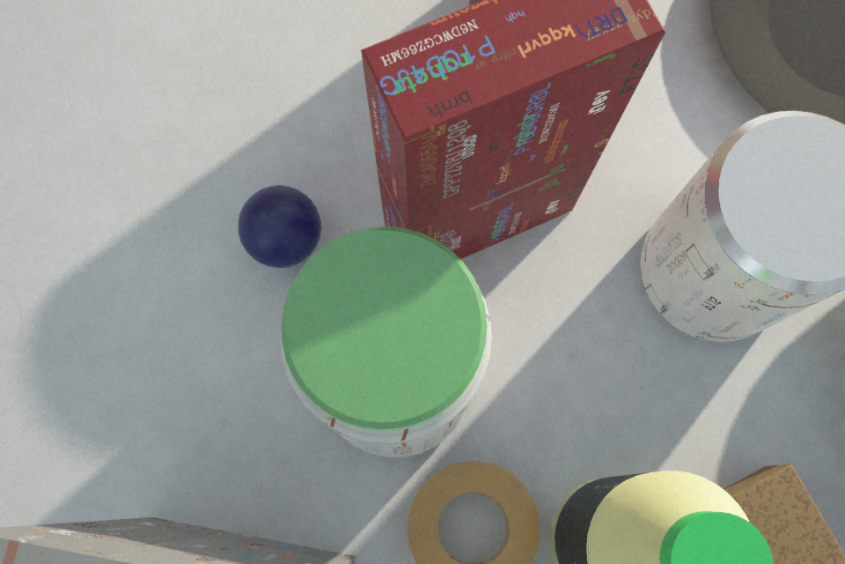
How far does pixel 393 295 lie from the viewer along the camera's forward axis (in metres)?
0.29

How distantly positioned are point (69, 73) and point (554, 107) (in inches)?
11.48

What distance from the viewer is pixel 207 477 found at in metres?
0.41

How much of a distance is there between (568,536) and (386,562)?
93mm

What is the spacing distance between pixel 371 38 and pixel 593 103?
195 mm

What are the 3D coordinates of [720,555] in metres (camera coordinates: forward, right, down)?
(0.257, 0.087, 0.080)

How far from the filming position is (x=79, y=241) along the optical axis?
0.44 metres

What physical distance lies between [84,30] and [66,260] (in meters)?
0.13

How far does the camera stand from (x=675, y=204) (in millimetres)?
384

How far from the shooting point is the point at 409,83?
269 millimetres

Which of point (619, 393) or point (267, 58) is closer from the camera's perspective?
point (619, 393)

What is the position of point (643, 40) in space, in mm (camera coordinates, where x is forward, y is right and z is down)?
(274, 69, -75)

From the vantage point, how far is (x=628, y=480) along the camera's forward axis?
0.32m

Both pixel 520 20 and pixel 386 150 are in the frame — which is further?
pixel 386 150

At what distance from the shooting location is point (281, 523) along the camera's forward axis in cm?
40.9

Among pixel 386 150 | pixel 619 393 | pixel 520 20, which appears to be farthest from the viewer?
pixel 619 393

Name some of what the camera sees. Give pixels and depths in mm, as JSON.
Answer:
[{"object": "jar", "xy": [386, 339], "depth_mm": 285}]

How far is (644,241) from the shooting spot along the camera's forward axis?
43.5cm
